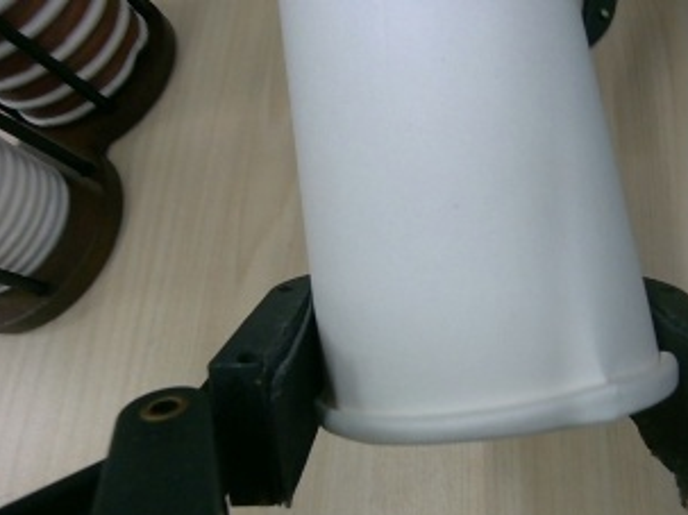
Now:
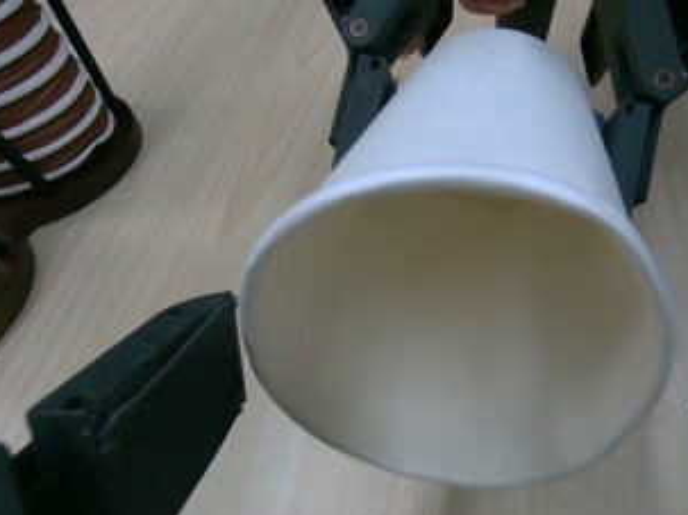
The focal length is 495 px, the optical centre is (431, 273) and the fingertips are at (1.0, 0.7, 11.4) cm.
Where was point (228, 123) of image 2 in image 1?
[252, 2]
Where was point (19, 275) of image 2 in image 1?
[110, 190]
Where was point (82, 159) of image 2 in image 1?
[129, 69]
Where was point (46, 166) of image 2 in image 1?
[101, 82]
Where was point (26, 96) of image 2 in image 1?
[61, 14]
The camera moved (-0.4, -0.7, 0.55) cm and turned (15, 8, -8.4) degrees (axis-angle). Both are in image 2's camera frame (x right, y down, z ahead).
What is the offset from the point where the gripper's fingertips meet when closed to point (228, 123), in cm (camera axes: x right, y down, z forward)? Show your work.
In image 1: (252, 2)
Lens distortion: small
With the camera's turn undone = (252, 2) rotated by (-15, -8, 8.4) degrees = (225, 117)
Parallax in y = 117 − 123 = -6 px, too small to triangulate
Depth ≈ 29.5 cm
Right of the camera = (x − centre x) × depth ÷ focal length = (228 − 431) × 29.5 ÷ 495 = -12.1 cm
Down from the camera = (y − centre y) × depth ÷ focal length = (123 − 273) × 29.5 ÷ 495 = -8.9 cm
From the fingertips = (right, down, depth) − fingertips = (-12.1, -8.9, 29.5) − (1.0, 0.7, 11.4) = (-13.1, -9.6, 18.1) cm
Between the fingers? no
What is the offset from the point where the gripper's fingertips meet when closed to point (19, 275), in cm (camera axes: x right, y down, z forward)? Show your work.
In image 1: (110, 190)
Lens distortion: small, but the point shifts too little to triangulate reliably
Depth ≈ 22.4 cm
Right of the camera ≈ -18.9 cm
Down from the camera ≈ 0.1 cm
From the fingertips = (right, down, depth) − fingertips = (-18.9, 0.1, 22.4) − (1.0, 0.7, 11.4) = (-19.9, -0.6, 11.0) cm
Between the fingers? no
